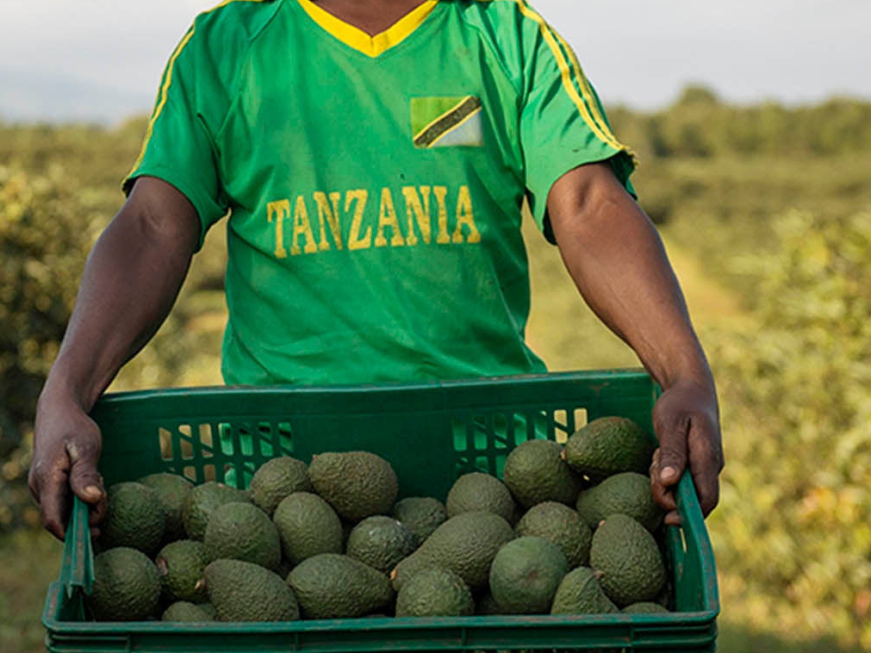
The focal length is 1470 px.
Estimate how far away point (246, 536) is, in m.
2.062
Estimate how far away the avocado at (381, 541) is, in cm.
210.2
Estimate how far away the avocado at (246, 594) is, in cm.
194.3
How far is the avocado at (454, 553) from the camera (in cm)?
205.3
